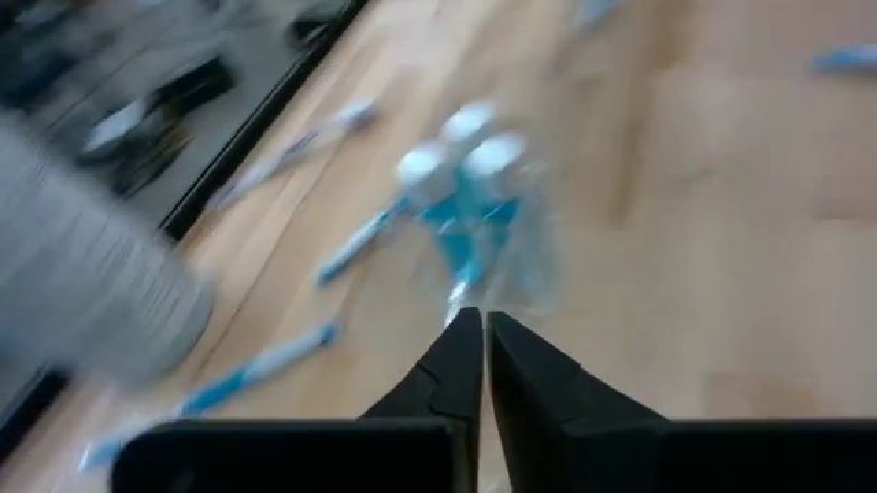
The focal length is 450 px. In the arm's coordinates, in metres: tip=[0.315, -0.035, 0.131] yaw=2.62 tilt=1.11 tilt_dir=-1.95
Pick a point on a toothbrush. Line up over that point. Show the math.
Toothbrush: pixel (358, 115)
Where the gripper would land: (541, 475)
Gap right in the image: about -0.128 m
Gap up in the image: about 0.331 m
Image right, in the arm's axes = (cos(yaw), sin(yaw)) = (cos(2.62), sin(2.62)) = (-0.867, 0.498)
Image up, in the arm's axes = (-sin(yaw), cos(yaw)) = (-0.498, -0.867)
Move = gap right * image right + gap up * image up = -0.128 * (-0.867, 0.498) + 0.331 * (-0.498, -0.867) = (-0.054, -0.351) m
Target = tip + move = (0.315, -0.035) + (-0.054, -0.351) = (0.261, -0.386) m
Length of the move = sqrt((-0.054)^2 + (-0.351)^2) = 0.355 m
Lined up already (within 0.02 m)? 0.355 >= 0.02, so no
